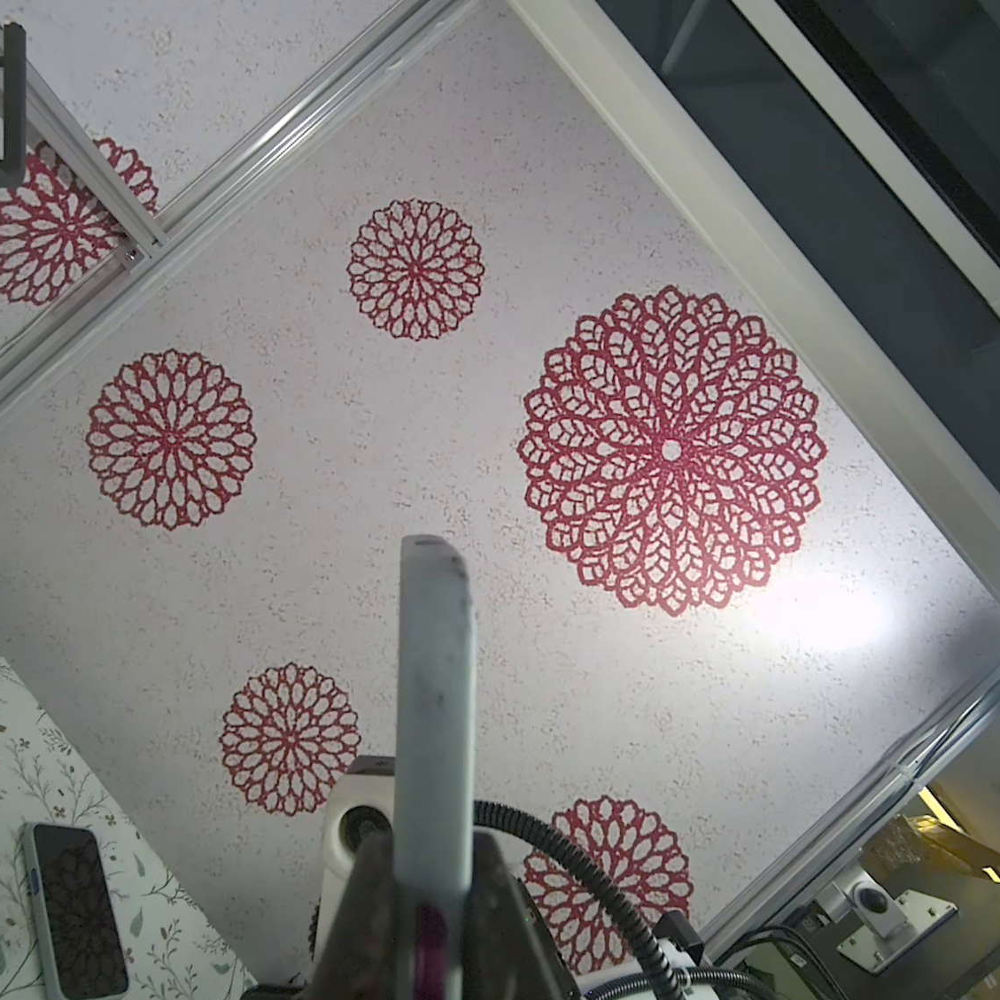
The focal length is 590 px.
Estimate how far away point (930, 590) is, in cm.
74.9
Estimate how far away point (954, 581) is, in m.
0.750
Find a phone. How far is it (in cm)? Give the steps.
Location: (85, 980)
Edges: (34, 920), (111, 907)
Span in the image = √((111 − 34)² + (920 − 907)²) = 78 px
Physical span ≈ 6.6 cm
Depth = focal length × physical span ÷ span in the image = 590 × 6.6 ÷ 78 = 49.9 cm
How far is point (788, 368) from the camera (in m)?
0.749
